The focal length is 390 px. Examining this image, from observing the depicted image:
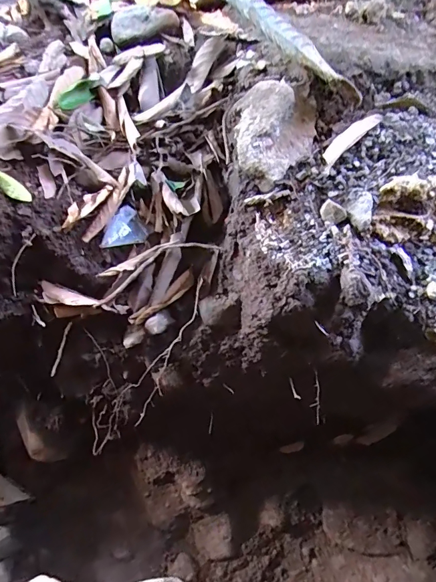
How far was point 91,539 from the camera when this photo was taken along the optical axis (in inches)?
34.85

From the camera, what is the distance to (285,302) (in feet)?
1.398

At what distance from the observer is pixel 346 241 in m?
0.422

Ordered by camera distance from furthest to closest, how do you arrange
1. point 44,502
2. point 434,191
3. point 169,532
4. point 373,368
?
1. point 44,502
2. point 169,532
3. point 373,368
4. point 434,191

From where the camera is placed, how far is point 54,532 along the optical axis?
90.6cm

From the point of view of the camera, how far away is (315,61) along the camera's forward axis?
435mm

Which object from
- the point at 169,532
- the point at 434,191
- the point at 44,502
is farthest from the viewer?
the point at 44,502

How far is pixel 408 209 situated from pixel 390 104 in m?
0.133

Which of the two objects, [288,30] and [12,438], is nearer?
[288,30]

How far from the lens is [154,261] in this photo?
0.486 metres

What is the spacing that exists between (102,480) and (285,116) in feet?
2.893

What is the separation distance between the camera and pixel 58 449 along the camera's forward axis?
810mm

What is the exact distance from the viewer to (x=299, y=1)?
22.59 inches

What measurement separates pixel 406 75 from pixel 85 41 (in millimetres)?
447

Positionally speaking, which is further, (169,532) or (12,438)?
(12,438)

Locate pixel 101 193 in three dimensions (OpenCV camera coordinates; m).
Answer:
(-0.143, -0.119, 0.476)

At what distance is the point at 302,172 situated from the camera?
446mm

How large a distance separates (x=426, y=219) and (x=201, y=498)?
27.42 inches

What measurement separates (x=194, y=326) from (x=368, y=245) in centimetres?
23.7

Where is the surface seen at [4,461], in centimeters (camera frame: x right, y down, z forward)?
(-52.0, 41.5, 95.0)

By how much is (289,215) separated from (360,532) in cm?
71.7

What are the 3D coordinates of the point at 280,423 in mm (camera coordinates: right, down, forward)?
(127, 269, 790)

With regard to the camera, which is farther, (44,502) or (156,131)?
(44,502)
